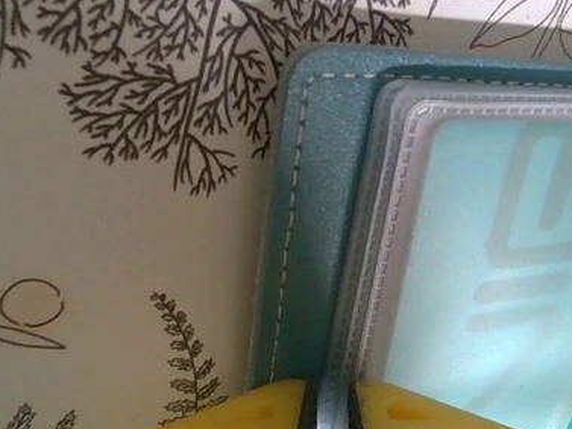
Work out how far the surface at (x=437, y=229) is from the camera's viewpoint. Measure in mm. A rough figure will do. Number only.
82
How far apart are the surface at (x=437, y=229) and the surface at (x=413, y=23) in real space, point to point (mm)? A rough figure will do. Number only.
29
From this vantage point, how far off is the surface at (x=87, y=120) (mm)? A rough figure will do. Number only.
71
